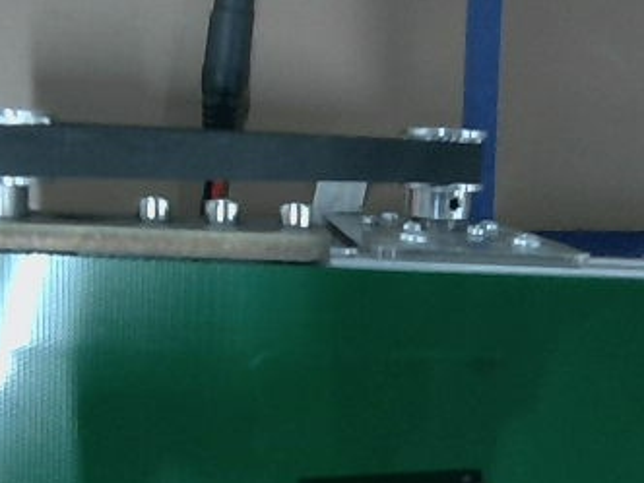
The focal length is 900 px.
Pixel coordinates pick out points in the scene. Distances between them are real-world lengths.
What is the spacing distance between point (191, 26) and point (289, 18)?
26 mm

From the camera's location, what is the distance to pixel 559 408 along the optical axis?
7.33 inches

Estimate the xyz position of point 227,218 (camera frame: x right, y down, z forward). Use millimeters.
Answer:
(-19, -5, 183)

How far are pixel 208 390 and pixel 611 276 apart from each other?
0.085 m

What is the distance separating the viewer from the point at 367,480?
0.522 ft

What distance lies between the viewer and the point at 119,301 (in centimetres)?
17.2

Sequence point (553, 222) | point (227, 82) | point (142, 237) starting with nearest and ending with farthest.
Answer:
point (142, 237) < point (227, 82) < point (553, 222)

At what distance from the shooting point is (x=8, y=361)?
17.0cm

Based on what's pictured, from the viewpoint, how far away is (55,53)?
0.233 m

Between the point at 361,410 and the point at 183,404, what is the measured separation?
3.6 centimetres

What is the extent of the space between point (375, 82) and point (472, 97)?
2.8 centimetres

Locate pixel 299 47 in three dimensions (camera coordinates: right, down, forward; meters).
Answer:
(-0.006, -0.052, 0.241)

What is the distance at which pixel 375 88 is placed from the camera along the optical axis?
245 mm

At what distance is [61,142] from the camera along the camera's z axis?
173 mm

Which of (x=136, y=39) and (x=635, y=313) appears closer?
(x=635, y=313)

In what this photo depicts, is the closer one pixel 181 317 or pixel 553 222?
pixel 181 317

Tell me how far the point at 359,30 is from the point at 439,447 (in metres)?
0.116

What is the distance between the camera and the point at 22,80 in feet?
0.765

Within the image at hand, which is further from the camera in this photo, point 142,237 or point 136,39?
point 136,39

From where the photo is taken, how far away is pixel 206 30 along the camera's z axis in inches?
9.33

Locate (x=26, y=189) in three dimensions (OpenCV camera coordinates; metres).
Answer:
(-0.058, -0.010, 0.175)

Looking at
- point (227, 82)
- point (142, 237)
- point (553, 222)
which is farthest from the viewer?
point (553, 222)

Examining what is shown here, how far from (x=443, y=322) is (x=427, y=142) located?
4.7 cm
